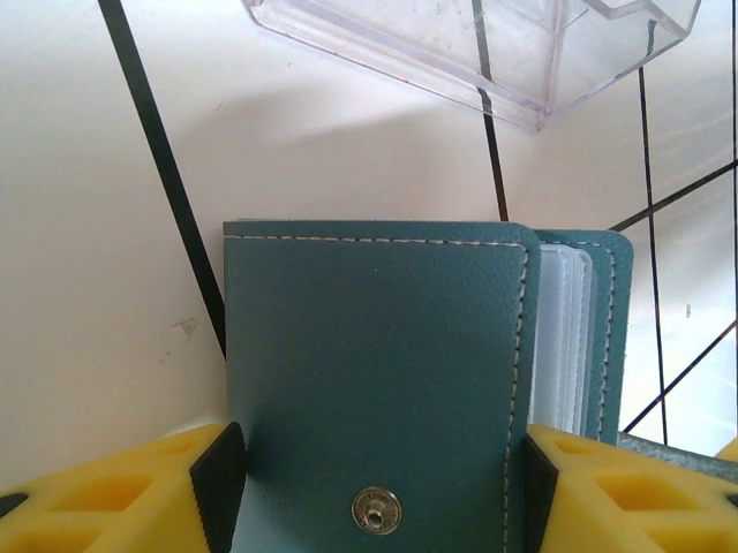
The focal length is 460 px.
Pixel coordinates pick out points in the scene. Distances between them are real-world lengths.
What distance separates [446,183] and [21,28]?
0.106m

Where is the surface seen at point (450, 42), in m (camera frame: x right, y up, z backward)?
(0.025, 0.071, -0.135)

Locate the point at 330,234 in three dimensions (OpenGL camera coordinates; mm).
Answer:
(-7, 8, -85)

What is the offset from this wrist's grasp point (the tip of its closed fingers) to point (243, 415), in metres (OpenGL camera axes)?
(-0.027, 0.006, -0.001)

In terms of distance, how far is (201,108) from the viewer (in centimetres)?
9.9

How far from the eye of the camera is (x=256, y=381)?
0.304 feet

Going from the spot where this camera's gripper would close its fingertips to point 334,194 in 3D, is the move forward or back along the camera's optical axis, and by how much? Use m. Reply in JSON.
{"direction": "forward", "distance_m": 0.025}

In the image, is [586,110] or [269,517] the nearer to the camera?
[269,517]

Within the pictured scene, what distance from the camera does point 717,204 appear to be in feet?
0.837

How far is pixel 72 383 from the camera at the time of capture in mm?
90

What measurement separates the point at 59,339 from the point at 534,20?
16.8cm

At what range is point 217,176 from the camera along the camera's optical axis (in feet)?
0.335

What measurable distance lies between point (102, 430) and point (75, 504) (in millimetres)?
32

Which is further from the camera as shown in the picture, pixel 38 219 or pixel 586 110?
pixel 586 110

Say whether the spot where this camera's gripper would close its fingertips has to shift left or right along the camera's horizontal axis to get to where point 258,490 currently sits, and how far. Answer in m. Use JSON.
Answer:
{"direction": "left", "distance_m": 0.024}

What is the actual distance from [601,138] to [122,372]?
0.188 m

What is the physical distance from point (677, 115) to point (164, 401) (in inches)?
9.88

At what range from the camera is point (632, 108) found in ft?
0.640

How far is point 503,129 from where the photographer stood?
0.497 ft

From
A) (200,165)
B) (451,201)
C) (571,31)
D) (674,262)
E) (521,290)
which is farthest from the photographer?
(674,262)

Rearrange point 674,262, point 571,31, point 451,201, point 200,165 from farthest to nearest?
point 674,262 > point 571,31 > point 451,201 > point 200,165

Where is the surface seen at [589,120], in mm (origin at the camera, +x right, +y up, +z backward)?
(88, 63, -179)

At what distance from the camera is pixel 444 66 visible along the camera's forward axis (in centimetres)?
13.5

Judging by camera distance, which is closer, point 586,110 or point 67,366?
point 67,366

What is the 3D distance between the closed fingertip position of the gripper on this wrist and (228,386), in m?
0.033

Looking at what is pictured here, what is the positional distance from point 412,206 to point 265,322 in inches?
2.43

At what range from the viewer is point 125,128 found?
91 millimetres
